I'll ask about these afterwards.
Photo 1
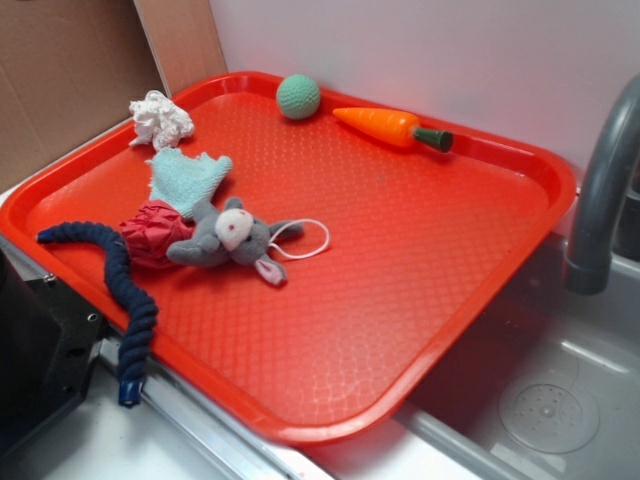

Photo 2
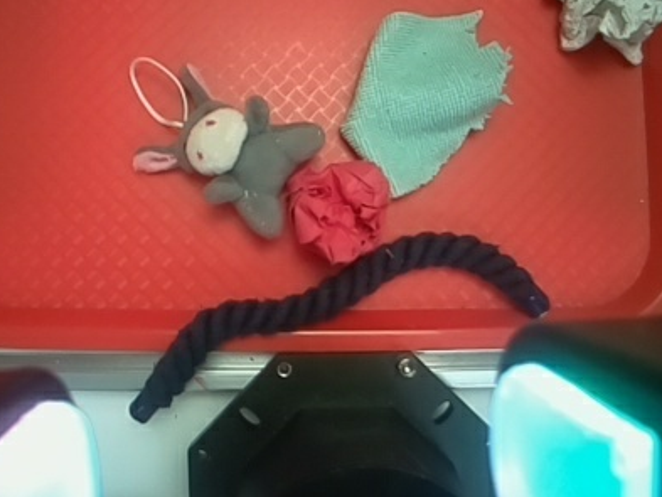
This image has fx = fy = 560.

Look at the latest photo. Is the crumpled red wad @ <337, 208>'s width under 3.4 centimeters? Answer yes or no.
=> no
